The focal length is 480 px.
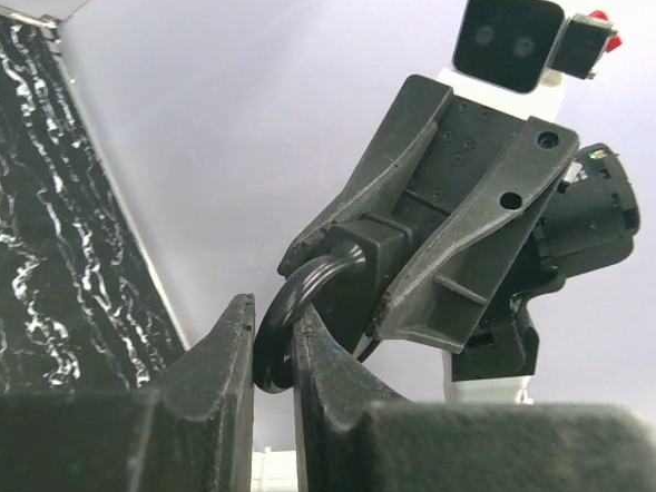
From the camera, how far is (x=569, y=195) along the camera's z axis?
0.903ft

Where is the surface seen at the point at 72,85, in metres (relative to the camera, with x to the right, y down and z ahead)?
(-0.451, -0.285, 0.811)

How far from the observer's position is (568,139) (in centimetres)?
19.9

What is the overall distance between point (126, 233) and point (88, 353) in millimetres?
235

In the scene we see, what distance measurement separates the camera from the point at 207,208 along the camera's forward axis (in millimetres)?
817

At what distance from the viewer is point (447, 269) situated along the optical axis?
190 millimetres

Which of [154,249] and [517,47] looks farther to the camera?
[154,249]

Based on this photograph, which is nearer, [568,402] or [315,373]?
[315,373]

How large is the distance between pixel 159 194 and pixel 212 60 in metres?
0.247

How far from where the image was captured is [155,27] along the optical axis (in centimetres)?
80.1

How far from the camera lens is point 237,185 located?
0.795 metres

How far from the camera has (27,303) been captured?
1.864 ft

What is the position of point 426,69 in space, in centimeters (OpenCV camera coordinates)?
(13.4, -24.6, 68.7)

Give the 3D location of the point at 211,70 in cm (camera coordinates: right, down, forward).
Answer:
(-19.4, -28.9, 78.0)

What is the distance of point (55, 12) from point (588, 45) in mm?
914

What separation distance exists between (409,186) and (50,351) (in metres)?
0.543

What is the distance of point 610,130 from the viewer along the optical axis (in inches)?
24.76

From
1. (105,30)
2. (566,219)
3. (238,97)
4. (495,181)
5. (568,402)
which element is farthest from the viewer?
(105,30)

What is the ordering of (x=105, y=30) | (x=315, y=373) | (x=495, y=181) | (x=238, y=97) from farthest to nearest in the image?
(x=105, y=30)
(x=238, y=97)
(x=495, y=181)
(x=315, y=373)

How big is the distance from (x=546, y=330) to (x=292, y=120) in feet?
1.558

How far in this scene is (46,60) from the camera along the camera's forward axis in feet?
2.542

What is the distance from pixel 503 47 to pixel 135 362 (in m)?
0.649

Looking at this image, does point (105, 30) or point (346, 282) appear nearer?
point (346, 282)
